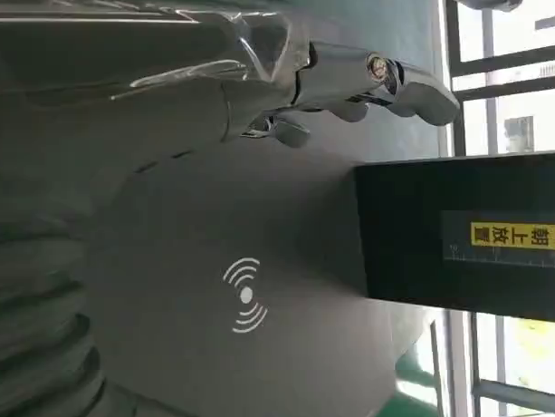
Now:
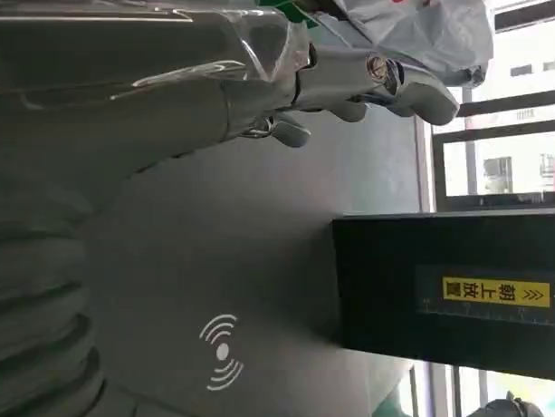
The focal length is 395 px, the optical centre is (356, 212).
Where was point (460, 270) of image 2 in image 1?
[489, 215]
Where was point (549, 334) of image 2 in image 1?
out of view
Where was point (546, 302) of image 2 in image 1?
out of view
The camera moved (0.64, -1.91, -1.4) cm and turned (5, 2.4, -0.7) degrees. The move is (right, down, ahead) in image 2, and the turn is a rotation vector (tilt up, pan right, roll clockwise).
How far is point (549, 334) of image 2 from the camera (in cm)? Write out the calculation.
Match in image 1: out of view, so can't triangulate
Estimated depth: about 32.2 cm
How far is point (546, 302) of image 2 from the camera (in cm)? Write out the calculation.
Match in image 1: out of view, so can't triangulate
Estimated depth: about 32.1 cm
